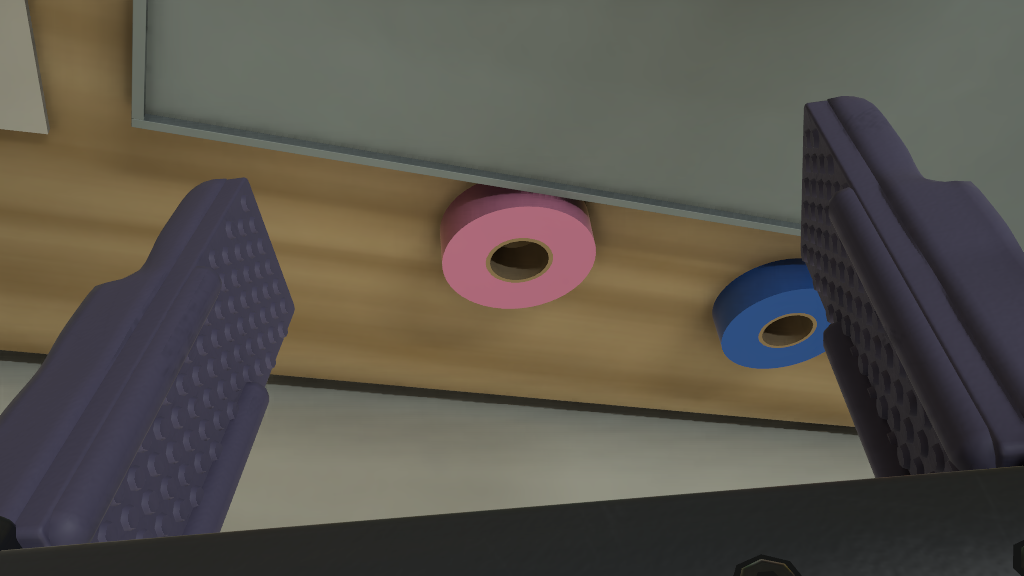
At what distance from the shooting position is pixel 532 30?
0.311 m

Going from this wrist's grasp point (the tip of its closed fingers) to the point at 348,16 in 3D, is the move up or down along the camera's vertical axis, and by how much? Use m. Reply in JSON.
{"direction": "up", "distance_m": 0.077}

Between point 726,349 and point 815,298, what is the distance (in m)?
0.052

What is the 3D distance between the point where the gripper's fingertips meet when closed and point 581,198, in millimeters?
221

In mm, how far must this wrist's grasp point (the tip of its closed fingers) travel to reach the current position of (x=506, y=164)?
208

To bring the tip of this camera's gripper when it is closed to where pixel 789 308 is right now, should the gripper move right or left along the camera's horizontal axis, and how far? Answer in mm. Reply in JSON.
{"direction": "right", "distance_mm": 131}

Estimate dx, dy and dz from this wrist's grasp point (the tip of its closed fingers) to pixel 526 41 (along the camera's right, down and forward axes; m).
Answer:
(0.002, -0.073, 0.161)

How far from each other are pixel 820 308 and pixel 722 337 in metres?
0.048

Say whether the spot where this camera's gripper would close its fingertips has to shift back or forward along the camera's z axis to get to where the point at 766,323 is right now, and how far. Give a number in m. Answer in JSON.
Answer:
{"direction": "forward", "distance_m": 0.289}

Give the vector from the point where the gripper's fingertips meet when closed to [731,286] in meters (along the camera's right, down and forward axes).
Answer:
(0.105, 0.012, 0.291)

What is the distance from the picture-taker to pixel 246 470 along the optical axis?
44.5 cm

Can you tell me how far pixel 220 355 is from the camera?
13.3cm

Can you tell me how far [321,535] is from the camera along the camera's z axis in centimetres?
6.9

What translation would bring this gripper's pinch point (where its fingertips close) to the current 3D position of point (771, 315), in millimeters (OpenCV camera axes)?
(123, 26, 284)

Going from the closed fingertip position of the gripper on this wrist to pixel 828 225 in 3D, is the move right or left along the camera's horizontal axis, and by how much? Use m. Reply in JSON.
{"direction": "right", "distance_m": 0.043}

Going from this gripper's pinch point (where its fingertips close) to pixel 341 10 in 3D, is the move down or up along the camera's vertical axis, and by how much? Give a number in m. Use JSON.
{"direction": "up", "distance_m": 0.079}

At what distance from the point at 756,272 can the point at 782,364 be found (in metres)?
0.064

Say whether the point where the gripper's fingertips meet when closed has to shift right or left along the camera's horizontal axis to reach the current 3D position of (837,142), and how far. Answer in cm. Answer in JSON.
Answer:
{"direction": "right", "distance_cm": 4.3}

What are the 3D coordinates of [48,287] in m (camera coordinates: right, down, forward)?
(-0.204, 0.000, 0.397)

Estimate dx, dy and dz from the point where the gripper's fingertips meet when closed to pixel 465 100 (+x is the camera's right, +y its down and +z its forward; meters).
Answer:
(-0.020, -0.056, 0.178)
